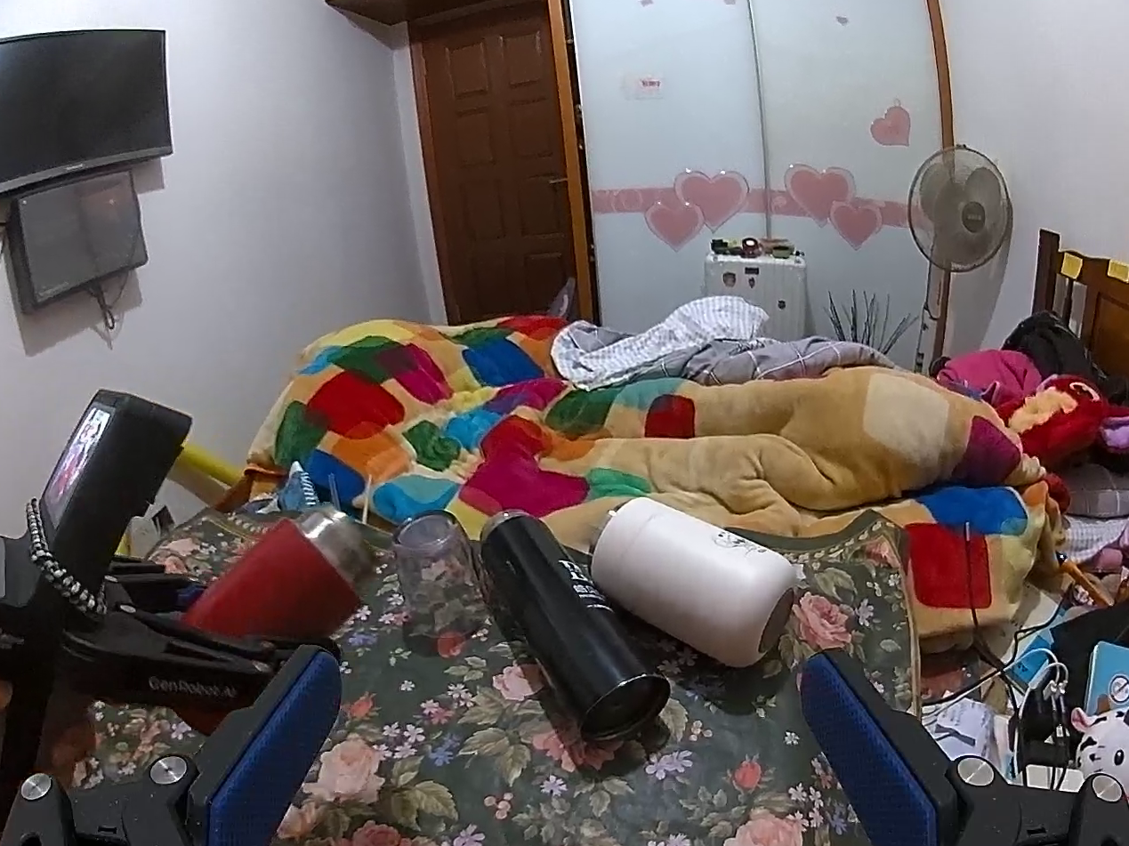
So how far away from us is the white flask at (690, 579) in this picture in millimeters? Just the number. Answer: 353
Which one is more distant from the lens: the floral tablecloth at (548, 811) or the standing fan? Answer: standing fan
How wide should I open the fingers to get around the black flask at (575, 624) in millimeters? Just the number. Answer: 62
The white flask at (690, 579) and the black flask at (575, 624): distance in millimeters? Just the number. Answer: 81
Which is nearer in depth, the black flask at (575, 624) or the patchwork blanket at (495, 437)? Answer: black flask
